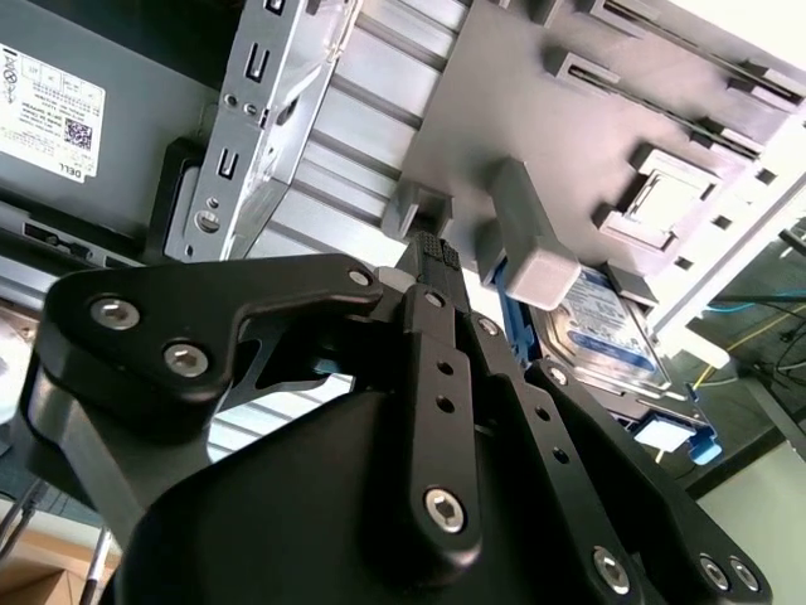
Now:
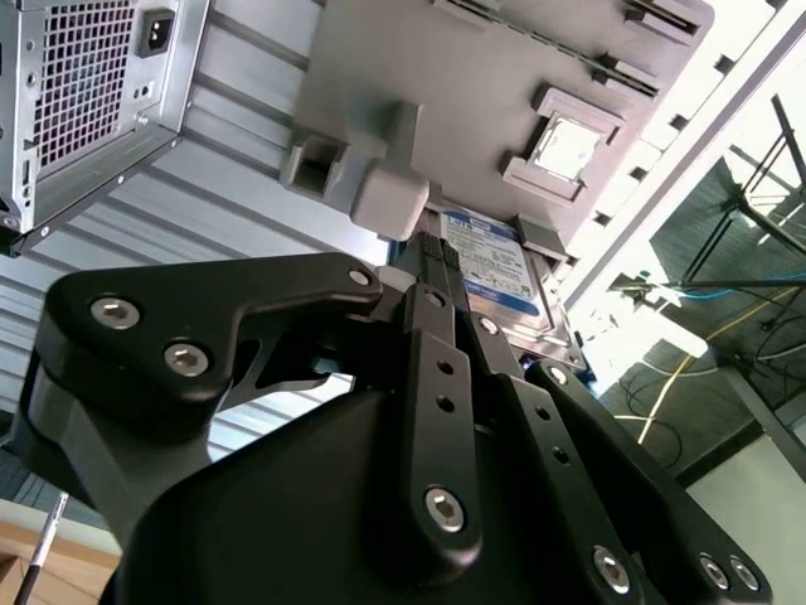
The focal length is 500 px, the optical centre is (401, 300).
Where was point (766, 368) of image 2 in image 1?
[785, 378]
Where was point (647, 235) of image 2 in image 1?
[727, 279]
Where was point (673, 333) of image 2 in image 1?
[694, 344]
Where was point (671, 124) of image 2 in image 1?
[758, 177]
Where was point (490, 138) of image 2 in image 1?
[588, 192]
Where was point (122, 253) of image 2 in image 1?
hidden
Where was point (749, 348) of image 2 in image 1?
[769, 359]
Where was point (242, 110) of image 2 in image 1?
[351, 163]
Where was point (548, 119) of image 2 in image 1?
[647, 176]
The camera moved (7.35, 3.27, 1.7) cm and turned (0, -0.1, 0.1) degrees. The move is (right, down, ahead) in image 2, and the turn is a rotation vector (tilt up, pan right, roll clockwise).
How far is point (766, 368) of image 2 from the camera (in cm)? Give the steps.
In image 1: (785, 378)
Lens distortion: small
With the camera's turn undone = (785, 378) rotated by (0, 0.1, -0.1) degrees = (787, 377)
Parallax in x = 787 - 766 = 21 px
Pixels from centre = 787 - 401 = 386 px
Depth = (focal length * move right - pixels from centre * move ahead) / parallax = (500 * 7.35 - 386 * 1.7) / 21 = (3675 - 656.2) / 21 = 3018.8 / 21 = 143.8 cm
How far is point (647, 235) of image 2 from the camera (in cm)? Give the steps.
In image 1: (727, 279)
Lens distortion: small
With the camera's turn undone = (727, 279) rotated by (0, 0.1, -0.1) degrees = (728, 278)
Parallax in x = 728 - 647 = 81 px
Pixels from centre = 728 - 401 = 327 px
Depth = (focal length * move right - pixels from centre * move ahead) / parallax = (500 * 7.35 - 327 * 1.7) / 81 = (3675 - 555.9) / 81 = 3119.1 / 81 = 38.5 cm
